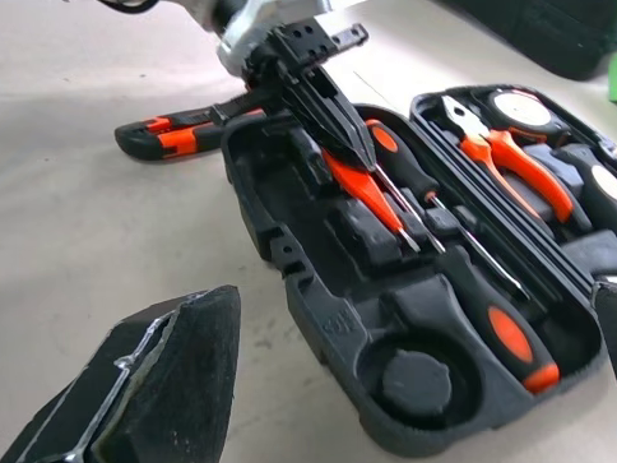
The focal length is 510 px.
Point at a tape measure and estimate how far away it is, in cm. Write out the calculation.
Position in the image: (520, 110)
Edge pixels: (496, 90), (553, 142)
Apparent span = sqrt((553 - 496)^2 + (142 - 90)^2) = 77 px
True span: about 6.2 cm
Depth = focal length * true span / apparent span = 510 * 6.2 / 77 = 41.1 cm
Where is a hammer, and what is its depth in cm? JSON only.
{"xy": [608, 203], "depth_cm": 32.0}
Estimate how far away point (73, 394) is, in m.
0.061
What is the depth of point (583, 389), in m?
0.261
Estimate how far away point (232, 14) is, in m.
0.305
